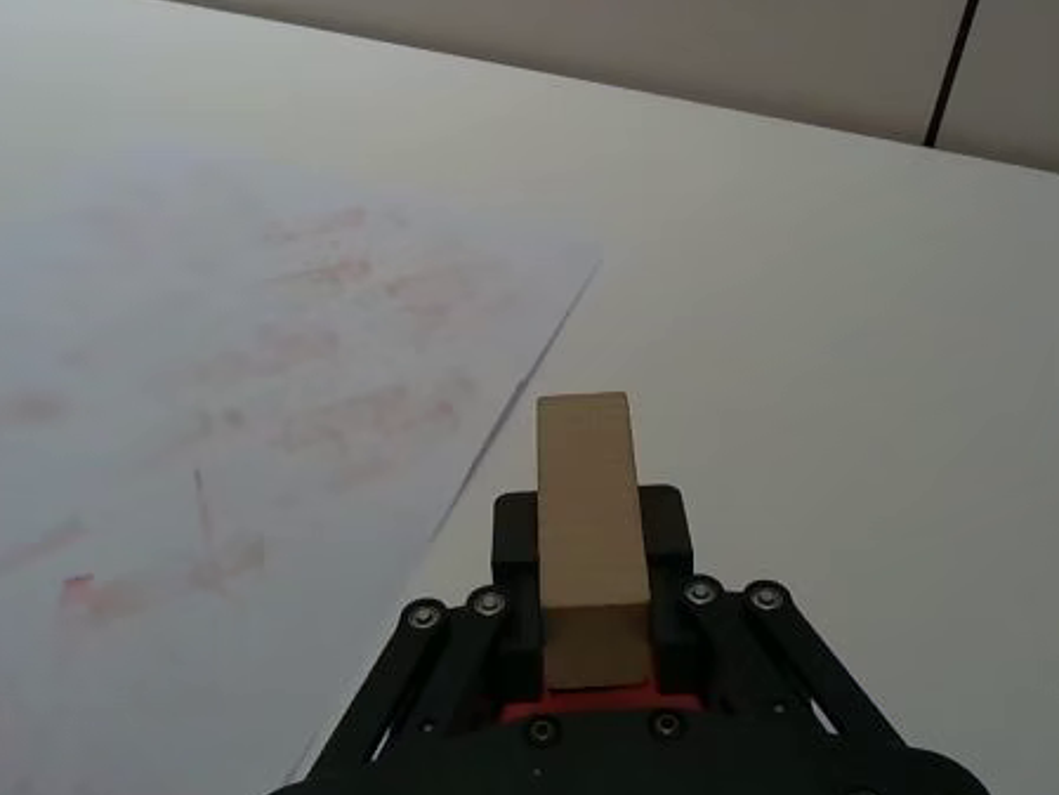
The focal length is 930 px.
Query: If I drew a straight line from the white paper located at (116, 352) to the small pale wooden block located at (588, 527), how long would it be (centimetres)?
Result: Close to 20.1 cm.
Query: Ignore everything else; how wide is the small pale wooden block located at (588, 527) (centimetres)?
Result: Around 1.8 cm across.
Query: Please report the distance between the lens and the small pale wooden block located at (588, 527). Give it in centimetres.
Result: About 15.9 cm.
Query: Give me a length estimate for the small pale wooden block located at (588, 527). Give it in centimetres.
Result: Around 5.3 cm, longest side.
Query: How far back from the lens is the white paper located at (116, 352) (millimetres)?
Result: I'd say 295 mm.
